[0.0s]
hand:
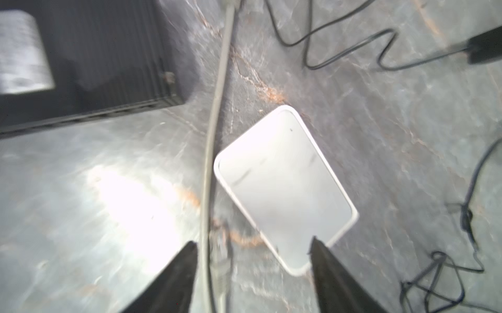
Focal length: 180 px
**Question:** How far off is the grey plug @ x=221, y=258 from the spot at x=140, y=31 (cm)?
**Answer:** About 15.4 centimeters.

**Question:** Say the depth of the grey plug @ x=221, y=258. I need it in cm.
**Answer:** About 14.1 centimeters.

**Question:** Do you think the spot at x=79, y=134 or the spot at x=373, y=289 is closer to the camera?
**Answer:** The spot at x=79, y=134.

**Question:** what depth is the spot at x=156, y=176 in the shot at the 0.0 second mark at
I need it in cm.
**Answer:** About 12.8 centimeters.

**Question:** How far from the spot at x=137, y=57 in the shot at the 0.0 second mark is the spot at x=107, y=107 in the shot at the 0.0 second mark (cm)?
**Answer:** About 3.1 centimeters.

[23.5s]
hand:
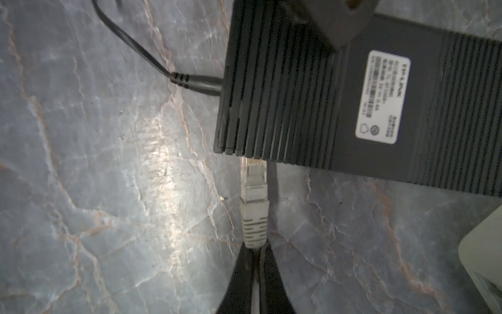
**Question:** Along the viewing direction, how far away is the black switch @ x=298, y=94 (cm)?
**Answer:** About 7.7 centimeters.

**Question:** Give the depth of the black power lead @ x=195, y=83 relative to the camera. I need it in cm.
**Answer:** About 9.4 centimeters.

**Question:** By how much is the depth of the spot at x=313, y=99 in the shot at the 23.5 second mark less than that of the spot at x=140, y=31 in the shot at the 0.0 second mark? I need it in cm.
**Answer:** 2.0 centimeters.

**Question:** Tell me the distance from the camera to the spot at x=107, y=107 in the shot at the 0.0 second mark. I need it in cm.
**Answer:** About 9.7 centimeters.

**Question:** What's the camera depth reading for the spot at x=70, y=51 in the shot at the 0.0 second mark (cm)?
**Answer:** About 9.2 centimeters.

